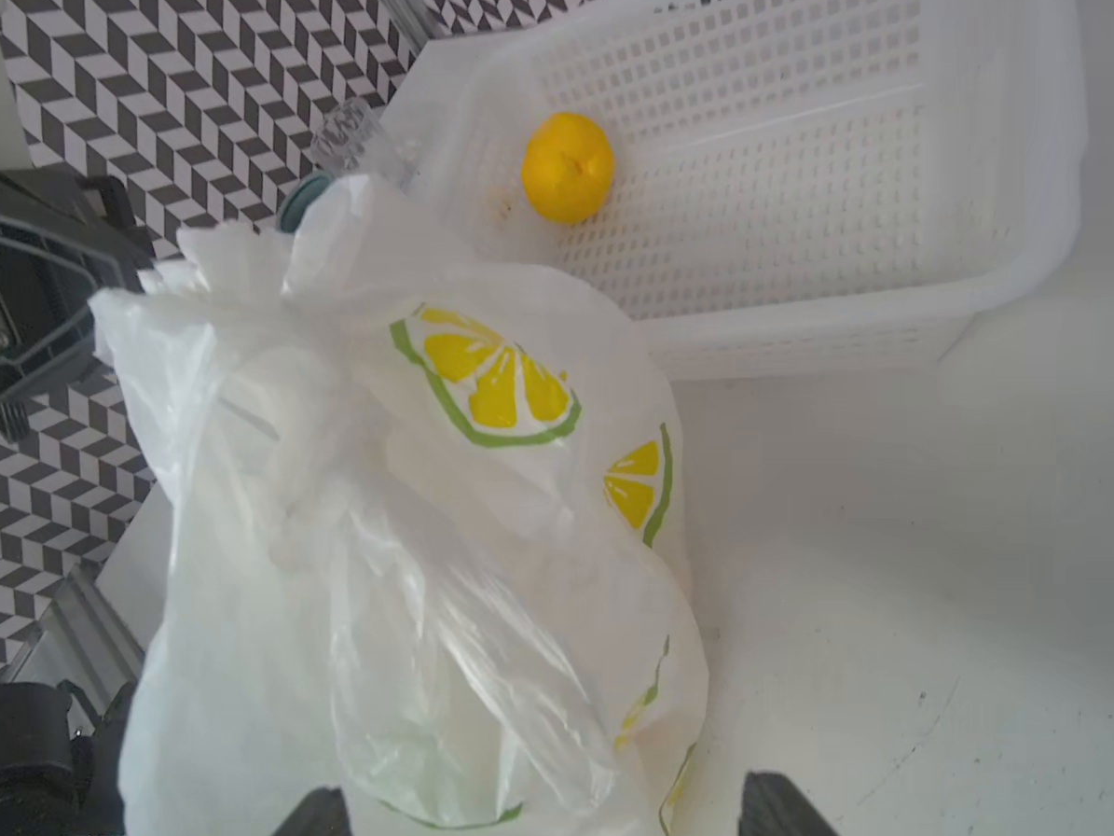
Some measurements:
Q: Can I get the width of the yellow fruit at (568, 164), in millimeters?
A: 69
